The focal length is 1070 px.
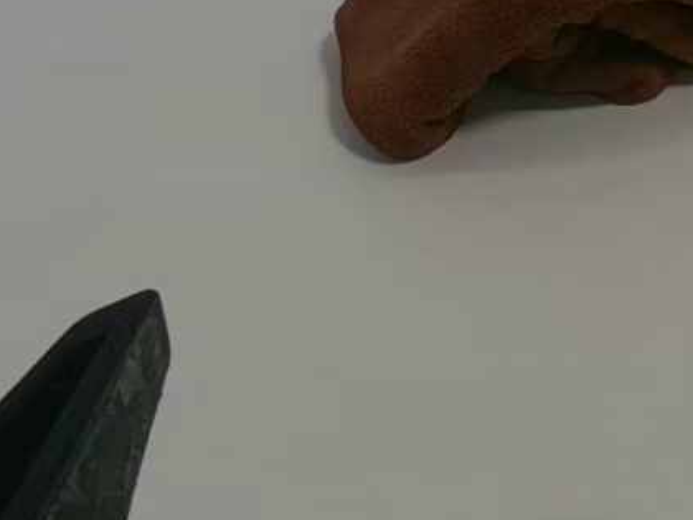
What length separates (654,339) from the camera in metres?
0.235

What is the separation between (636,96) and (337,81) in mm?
92

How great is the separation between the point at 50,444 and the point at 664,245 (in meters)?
0.194

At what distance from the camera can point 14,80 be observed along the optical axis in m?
0.362

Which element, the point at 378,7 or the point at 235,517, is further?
the point at 378,7

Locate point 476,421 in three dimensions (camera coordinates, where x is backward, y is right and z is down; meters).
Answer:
(-0.224, 0.028, 0.035)

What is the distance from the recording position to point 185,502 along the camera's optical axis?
0.723 feet

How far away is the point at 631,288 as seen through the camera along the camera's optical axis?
0.814 ft

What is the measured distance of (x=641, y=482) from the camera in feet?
0.675

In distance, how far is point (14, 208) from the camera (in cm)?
30.8

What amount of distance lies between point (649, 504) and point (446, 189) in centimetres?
11.3

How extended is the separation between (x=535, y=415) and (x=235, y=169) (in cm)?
12.4

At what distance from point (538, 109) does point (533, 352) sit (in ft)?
0.321

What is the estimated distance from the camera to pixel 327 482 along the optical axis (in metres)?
0.218

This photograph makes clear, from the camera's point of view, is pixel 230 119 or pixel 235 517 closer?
pixel 235 517

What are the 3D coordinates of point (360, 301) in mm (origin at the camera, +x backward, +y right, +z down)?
(-259, 4, 10)

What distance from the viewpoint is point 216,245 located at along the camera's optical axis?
28.2 cm

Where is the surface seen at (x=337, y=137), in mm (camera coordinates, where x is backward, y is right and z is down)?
(-311, -1, -34)

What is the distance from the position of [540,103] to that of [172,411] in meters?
0.142

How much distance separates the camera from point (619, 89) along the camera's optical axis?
0.989 ft
